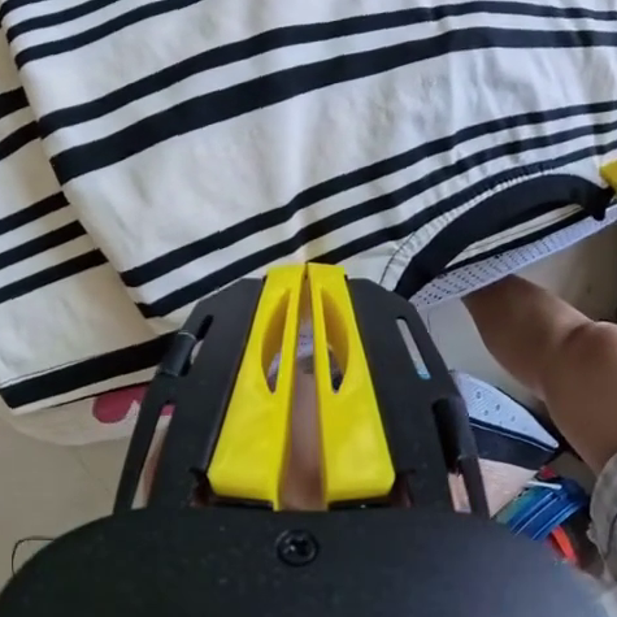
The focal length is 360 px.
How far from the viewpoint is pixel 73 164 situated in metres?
0.139

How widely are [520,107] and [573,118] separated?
0.058m

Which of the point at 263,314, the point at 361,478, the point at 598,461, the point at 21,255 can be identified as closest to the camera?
the point at 361,478

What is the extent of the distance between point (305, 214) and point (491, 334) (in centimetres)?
43.1

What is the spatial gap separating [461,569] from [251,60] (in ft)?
0.637

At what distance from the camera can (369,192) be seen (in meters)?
0.181

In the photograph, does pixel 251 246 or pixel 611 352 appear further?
pixel 611 352

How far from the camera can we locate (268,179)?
0.546ft

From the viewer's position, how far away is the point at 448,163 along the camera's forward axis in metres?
0.187

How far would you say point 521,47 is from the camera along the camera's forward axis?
17.4 cm

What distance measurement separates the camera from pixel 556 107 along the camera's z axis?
0.193 m

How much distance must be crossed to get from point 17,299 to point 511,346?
0.533m

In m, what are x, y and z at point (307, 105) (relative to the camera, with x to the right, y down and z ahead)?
(-0.001, -0.098, 0.160)

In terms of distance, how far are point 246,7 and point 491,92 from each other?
0.497 feet

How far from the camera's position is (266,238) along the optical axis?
0.575ft

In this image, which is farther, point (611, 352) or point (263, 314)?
point (611, 352)

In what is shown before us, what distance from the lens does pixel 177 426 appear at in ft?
0.238

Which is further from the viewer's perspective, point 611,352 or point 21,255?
point 611,352

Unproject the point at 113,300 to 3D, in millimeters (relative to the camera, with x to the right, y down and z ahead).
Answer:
(-100, -2, 173)

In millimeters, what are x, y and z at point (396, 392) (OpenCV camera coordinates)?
(20, 19, 81)

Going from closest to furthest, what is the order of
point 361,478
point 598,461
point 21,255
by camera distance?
1. point 361,478
2. point 21,255
3. point 598,461

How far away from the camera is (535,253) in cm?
23.1

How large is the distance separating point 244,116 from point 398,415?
0.479 ft
